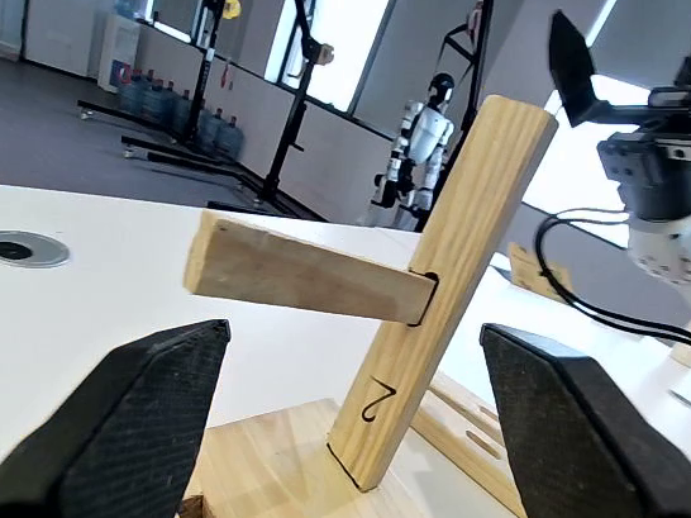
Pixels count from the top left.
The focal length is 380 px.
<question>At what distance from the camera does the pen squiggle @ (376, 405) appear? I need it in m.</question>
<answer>0.200</answer>
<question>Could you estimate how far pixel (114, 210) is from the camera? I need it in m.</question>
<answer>0.455</answer>
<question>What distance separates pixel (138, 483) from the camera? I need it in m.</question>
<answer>0.059</answer>
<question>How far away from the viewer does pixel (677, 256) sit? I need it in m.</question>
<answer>0.280</answer>
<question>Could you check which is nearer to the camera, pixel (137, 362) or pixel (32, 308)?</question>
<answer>pixel (137, 362)</answer>
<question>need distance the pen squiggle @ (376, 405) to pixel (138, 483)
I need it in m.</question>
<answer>0.156</answer>
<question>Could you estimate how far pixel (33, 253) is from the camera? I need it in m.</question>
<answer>0.329</answer>
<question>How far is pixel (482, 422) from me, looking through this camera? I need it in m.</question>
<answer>0.307</answer>
